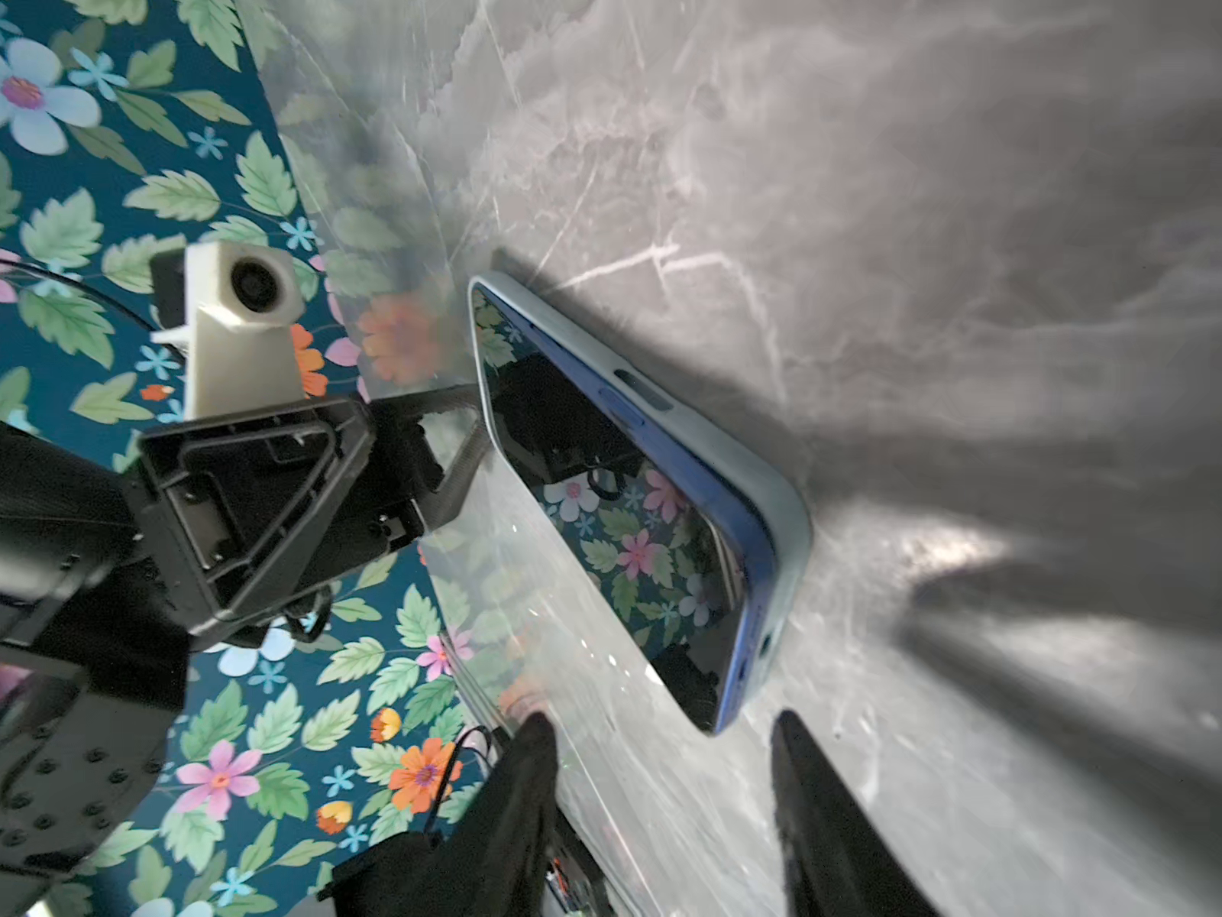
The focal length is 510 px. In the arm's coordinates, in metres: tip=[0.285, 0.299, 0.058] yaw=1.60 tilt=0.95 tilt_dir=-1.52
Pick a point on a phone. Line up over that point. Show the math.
Phone: at (702, 552)
Going straight down, the gripper lands at: (765, 651)
Gap right in the image: about -0.029 m
Gap up in the image: about 0.003 m
Image right, in the arm's axes = (cos(yaw), sin(yaw)) = (cos(1.60), sin(1.60)) = (-0.029, 1.000)
Image up, in the arm's axes = (-sin(yaw), cos(yaw)) = (-1.000, -0.029)
Move = gap right * image right + gap up * image up = -0.029 * (-0.029, 1.000) + 0.003 * (-1.000, -0.029) = (-0.002, -0.029) m
New position = tip + move = (0.285, 0.299) + (-0.002, -0.029) = (0.283, 0.270) m
Length of the move = sqrt((-0.002)^2 + (-0.029)^2) = 0.029 m
Lined up to begin with (within 0.02 m)? 0.029 >= 0.02, so no
